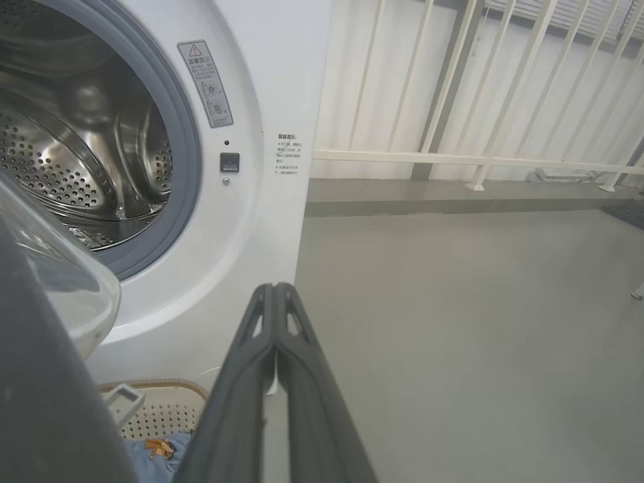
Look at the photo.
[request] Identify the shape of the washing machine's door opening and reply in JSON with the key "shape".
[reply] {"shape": "round"}
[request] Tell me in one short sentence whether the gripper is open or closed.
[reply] The gripper is closed.
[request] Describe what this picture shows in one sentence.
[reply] A gripper points toward a white front-loading washing machine with its door open, beside a laundry basket on a grey floor with a white railing in the background.
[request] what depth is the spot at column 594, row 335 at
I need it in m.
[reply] 0.94m
